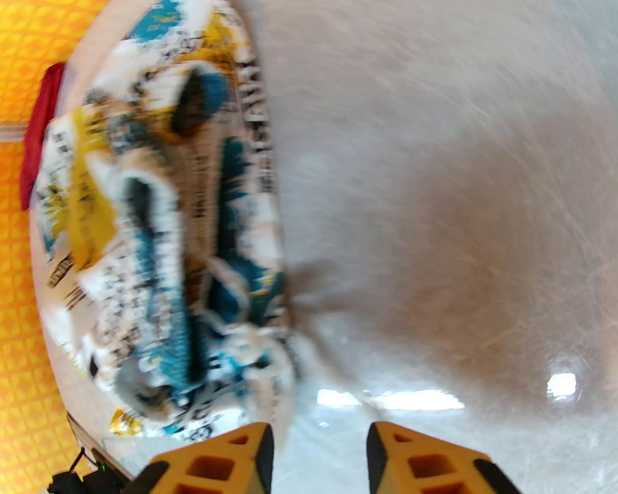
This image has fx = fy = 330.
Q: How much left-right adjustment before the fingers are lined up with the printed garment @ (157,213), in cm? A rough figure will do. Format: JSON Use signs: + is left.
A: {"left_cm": 6}
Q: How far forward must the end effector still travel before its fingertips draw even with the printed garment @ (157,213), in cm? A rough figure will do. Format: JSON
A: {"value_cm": 4}
